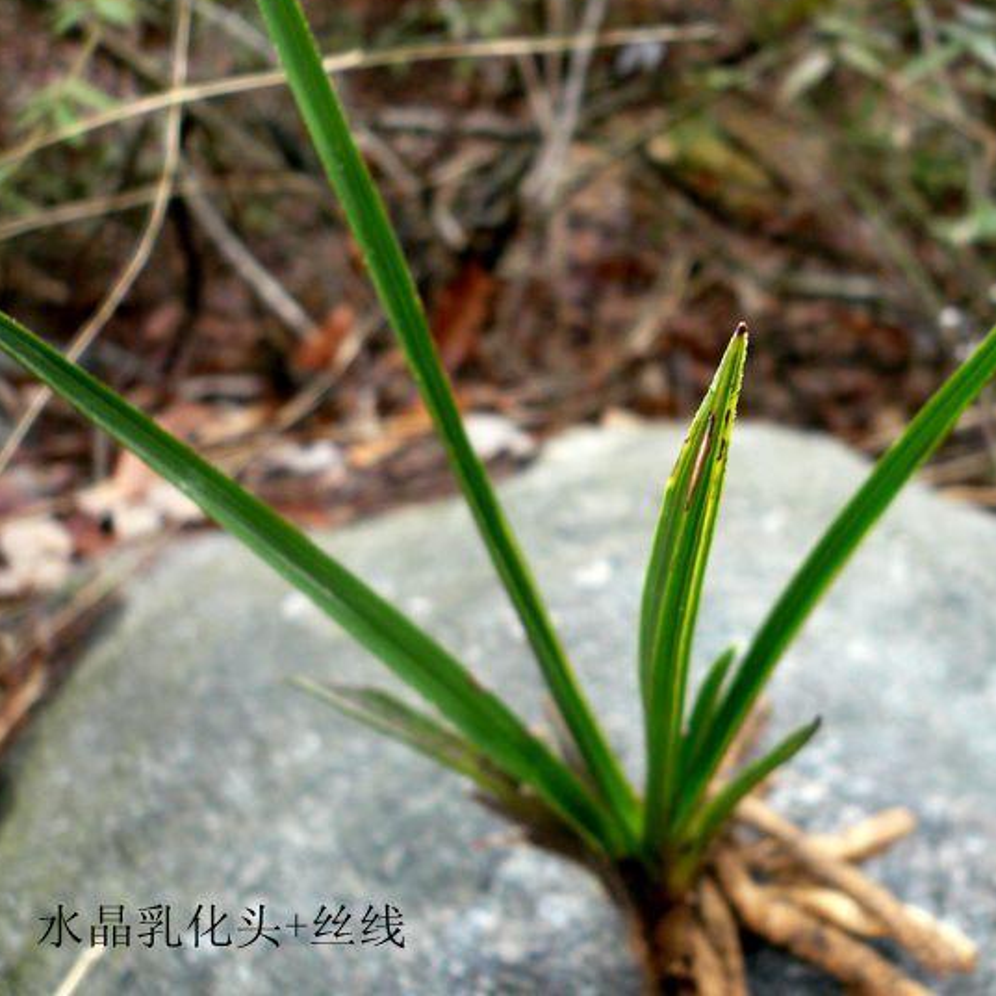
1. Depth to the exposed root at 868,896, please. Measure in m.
0.239
